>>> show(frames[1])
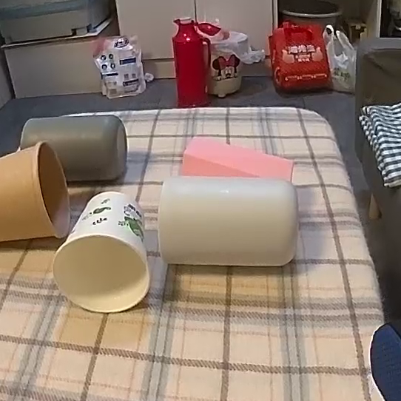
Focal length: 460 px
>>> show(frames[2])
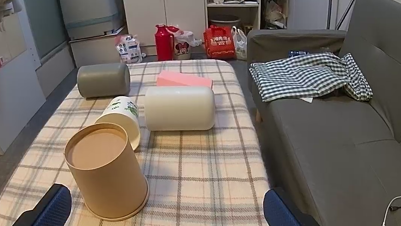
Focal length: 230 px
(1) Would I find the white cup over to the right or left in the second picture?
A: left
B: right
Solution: A
